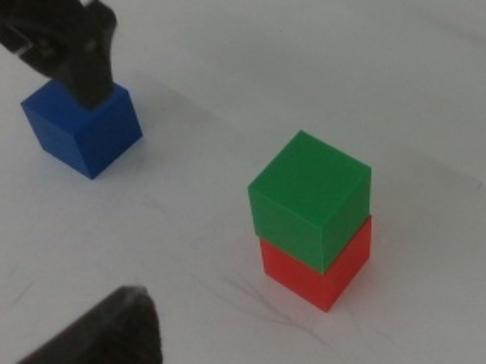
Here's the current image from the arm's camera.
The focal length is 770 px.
- Making a two-panel strip of the blue cube at [84, 135] and the green cube at [312, 187] arranged as they are in the photo, which panel goes on the right, the blue cube at [84, 135] or the green cube at [312, 187]?
- the green cube
- If the blue cube at [84, 135] were packed so it is in the same image column as the green cube at [312, 187], would that mean pushing it left?
- no
